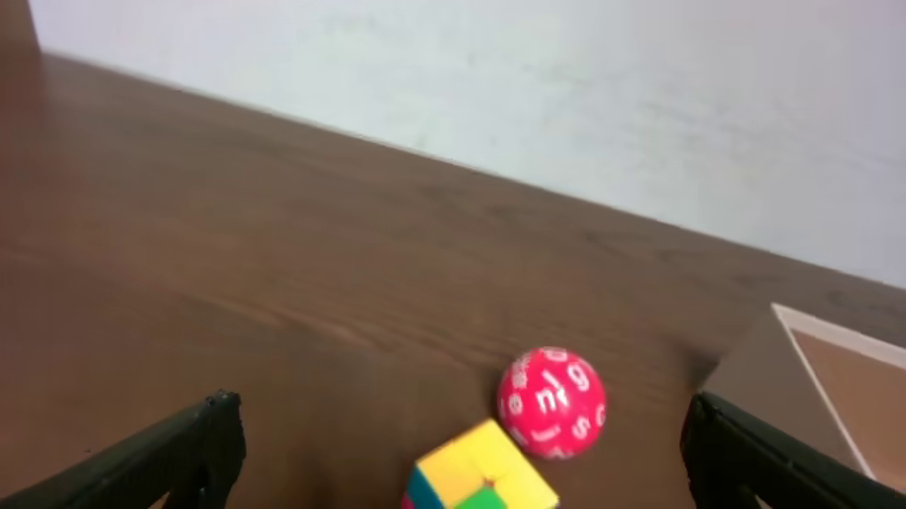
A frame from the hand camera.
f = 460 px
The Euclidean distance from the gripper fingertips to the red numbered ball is 6.7 in.
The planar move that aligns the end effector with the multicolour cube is 0.4 in right and 4.3 in down.
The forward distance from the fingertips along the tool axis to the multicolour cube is 2.8 in.
